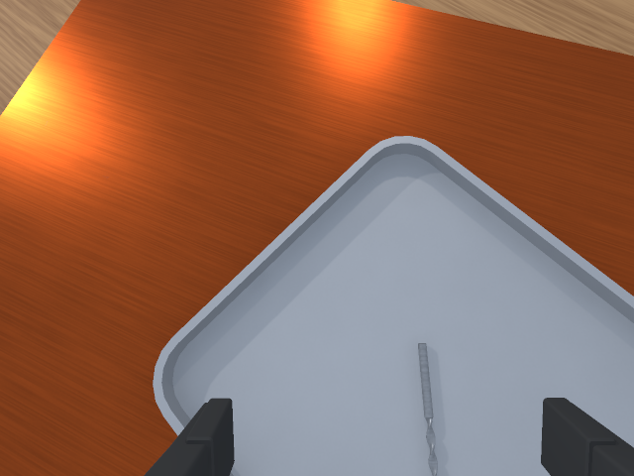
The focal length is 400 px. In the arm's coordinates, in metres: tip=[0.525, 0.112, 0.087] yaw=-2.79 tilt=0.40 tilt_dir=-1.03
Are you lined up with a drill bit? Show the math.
Drill bit: pixel (427, 406)
Spot straight below the gripper: (380, 415)
Offset right in the image ≈ 0.017 m
Offset up in the image ≈ 0.005 m
Image right, in the arm's axes = (cos(yaw), sin(yaw)) = (cos(-2.79), sin(-2.79)) = (-0.939, -0.344)
Image up, in the arm's axes = (-sin(yaw), cos(yaw)) = (0.344, -0.939)
Move = offset right × image right + offset up × image up = 0.017 × (-0.939, -0.344) + 0.005 × (0.344, -0.939) = (-0.014, -0.011) m
Target = tip + move = (0.525, 0.112) + (-0.014, -0.011) = (0.511, 0.101) m
Length of the move = √((-0.014)² + (-0.011)²) = 0.018 m
Lined up (within 0.02 m)? 0.018 < 0.02, so yes
